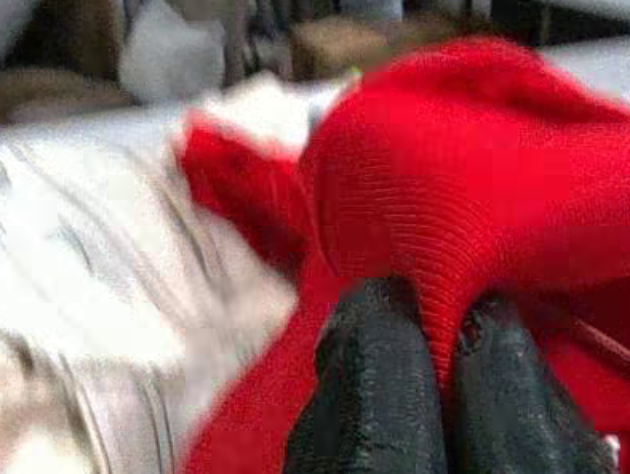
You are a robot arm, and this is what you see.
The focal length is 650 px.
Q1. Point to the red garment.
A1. x=541, y=172

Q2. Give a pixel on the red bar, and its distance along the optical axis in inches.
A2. red bar not found

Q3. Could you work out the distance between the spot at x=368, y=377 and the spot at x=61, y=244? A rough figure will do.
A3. 13 in

